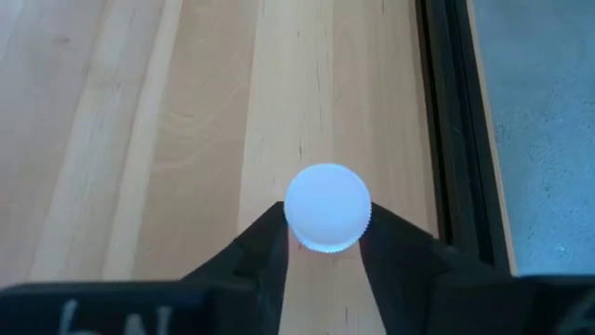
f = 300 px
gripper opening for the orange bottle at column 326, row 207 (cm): 2.5
